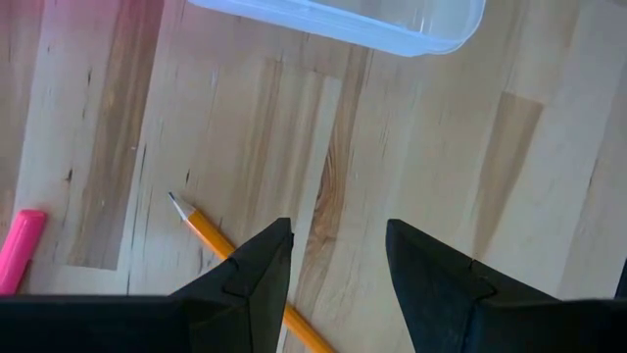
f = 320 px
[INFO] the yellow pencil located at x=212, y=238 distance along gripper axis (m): 0.037
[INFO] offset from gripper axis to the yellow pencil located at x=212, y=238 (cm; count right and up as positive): (-6.0, -2.4)
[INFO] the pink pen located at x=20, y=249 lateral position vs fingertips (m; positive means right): -0.137
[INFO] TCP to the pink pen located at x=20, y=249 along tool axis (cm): 1.9
